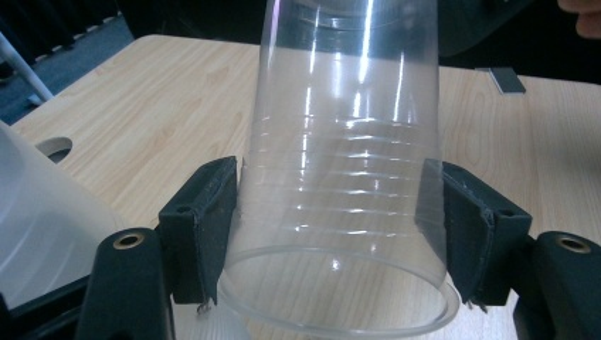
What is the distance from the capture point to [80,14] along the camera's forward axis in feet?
6.18

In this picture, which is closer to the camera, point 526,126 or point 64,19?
point 526,126

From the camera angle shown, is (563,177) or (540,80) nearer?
(563,177)

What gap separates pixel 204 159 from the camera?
282 millimetres

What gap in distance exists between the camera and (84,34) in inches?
76.07

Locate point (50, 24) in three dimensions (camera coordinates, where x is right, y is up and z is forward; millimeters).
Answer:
(-1428, 833, 1749)

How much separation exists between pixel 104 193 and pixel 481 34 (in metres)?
0.29

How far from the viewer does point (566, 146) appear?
255 mm

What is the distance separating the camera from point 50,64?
67.61 inches

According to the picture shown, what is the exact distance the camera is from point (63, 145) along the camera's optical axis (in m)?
0.33

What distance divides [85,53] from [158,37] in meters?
1.72

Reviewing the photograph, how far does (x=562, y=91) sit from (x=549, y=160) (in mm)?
108

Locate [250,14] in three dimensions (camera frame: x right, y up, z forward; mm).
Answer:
(-204, 644, 1271)

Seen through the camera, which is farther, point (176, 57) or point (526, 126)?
point (176, 57)

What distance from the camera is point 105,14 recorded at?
6.623 feet

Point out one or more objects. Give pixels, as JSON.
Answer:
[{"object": "cloudy cup", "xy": [36, 213]}]

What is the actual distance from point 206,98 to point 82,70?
171.7 centimetres

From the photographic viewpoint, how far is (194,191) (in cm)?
8.3
